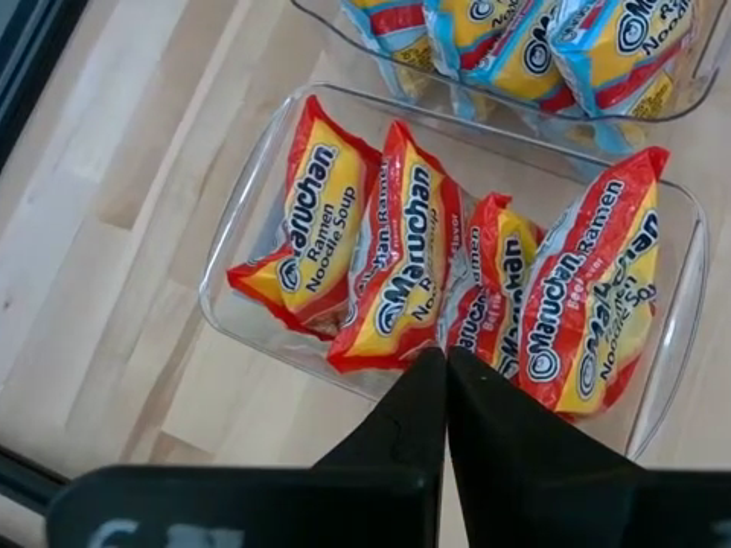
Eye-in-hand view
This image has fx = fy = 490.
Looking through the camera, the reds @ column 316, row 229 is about 0.287 meters away.
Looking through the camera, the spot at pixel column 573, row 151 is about 0.349 meters away.
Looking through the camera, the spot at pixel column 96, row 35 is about 0.465 meters away.
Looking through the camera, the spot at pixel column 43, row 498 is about 0.363 meters away.
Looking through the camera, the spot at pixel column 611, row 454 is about 0.060 meters away.
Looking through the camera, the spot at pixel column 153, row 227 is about 0.412 meters away.
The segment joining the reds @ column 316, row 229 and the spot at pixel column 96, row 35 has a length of 0.340 meters.
